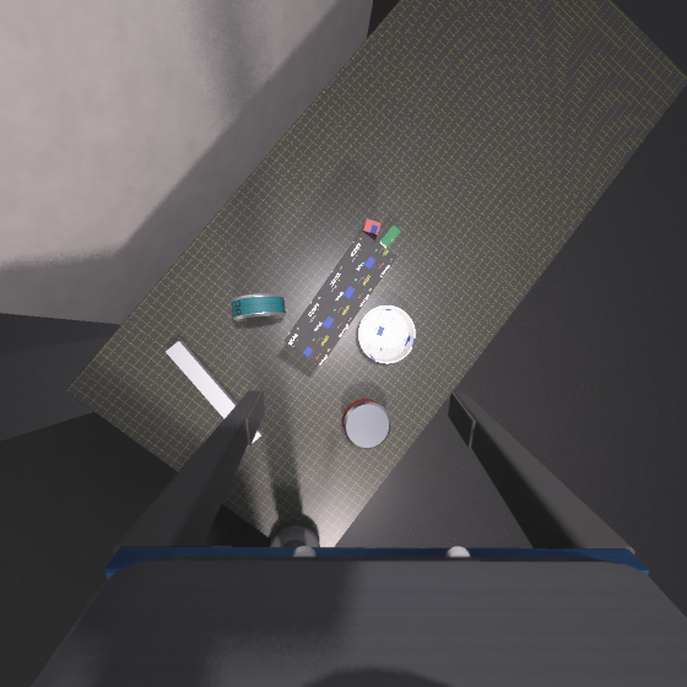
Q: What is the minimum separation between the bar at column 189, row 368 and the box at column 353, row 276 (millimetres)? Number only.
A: 147
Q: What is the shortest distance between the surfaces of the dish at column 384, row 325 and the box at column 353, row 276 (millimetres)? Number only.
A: 20
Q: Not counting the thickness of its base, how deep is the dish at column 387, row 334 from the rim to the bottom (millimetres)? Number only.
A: 21
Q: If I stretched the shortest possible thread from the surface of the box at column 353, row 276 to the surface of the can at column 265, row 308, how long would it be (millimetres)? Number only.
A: 31
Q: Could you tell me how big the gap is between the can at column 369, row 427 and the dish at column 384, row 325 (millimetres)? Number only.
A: 71
